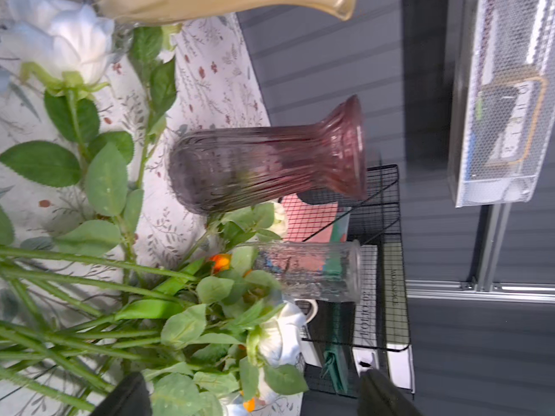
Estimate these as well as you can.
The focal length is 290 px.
Give the two-axis move, ignoring depth, that centers the gripper on the white rose at <57, 34>. Report lengths in cm. Roughly 12.6 cm to the left and 10.7 cm up.
Ignoring left-right and up-down, how far ahead of the fingers along the tool axis is the purple vase at <235, 167> (cm)? The purple vase at <235, 167>: 24.3 cm.
if the hand moves 12 cm straight ahead, does it still fall short of the white rose at <57, 34>
(Y/N) Y.
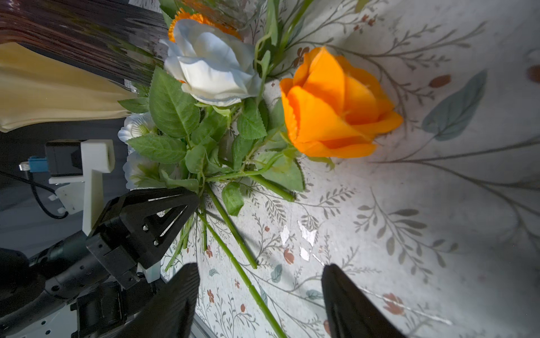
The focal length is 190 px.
Give the two-axis move, ignoring depth, that centers the gripper on the orange rose at <330, 104>. Report lengths in cm. Roughly 3.5 cm to the right and 7.0 cm up.
Ignoring left-right and up-down, how far ahead of the fingers along the tool axis is the orange rose at <330, 104> (cm)? The orange rose at <330, 104>: 4.1 cm.
if the hand moves 7 cm straight ahead, does it still fall short of the stem at <240, 241>
(Y/N) Y.
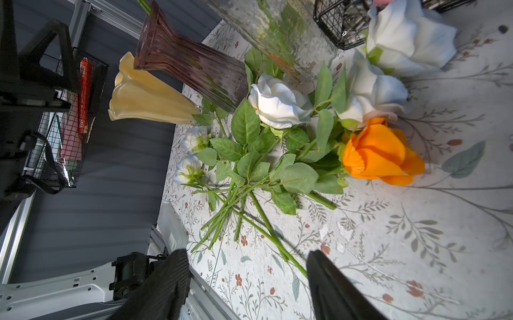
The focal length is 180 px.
Give the two-axis move, ignoring depth, that centers the gripper on the orange rose at <380, 157>. Report lengths in cm. Roughly 11.1 cm to the right and 1.9 cm up.
Ignoring left-right and up-down, how far ahead of the fingers along the tool axis is the orange rose at <380, 157> (cm)? The orange rose at <380, 157>: 7.5 cm.
if the hand moves 15 cm straight ahead, does it still fall short of the stem at <334, 207>
(Y/N) N.
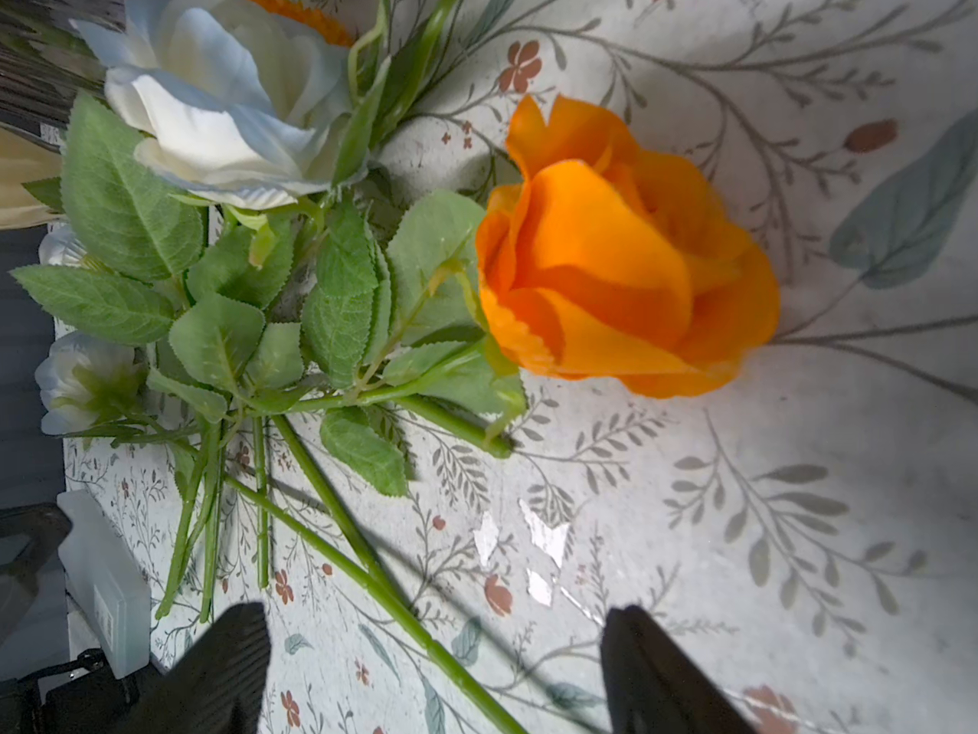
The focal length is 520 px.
Give the two-axis move, ignoring depth, that centers the gripper on the orange rose at <626, 284>. Report lengths in cm. Roughly 3.4 cm to the right and 5.4 cm up.
Ignoring left-right and up-down, how far ahead of the fingers along the tool axis is the orange rose at <626, 284> (cm)? The orange rose at <626, 284>: 2.6 cm.
if the hand moves 6 cm straight ahead, does it still fall short of the stem at <498, 447>
(Y/N) Y.
